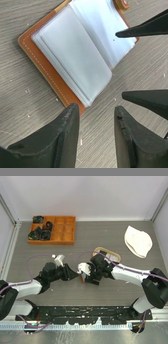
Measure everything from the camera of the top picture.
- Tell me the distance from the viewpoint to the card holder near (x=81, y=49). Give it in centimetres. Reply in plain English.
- The camera is separated from the card holder near (x=81, y=49) by 23cm.
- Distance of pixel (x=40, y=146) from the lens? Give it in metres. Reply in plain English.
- Pixel (x=40, y=146) appears at a camera distance of 0.07m.
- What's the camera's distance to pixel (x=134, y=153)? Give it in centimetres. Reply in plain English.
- The depth of pixel (x=134, y=153) is 6cm.
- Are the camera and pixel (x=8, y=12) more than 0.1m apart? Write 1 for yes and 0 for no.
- 1
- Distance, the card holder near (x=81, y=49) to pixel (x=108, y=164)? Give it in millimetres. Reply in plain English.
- The real-world distance between the card holder near (x=81, y=49) and pixel (x=108, y=164) is approximately 147mm.
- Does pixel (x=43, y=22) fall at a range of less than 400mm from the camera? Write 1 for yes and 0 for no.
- 1
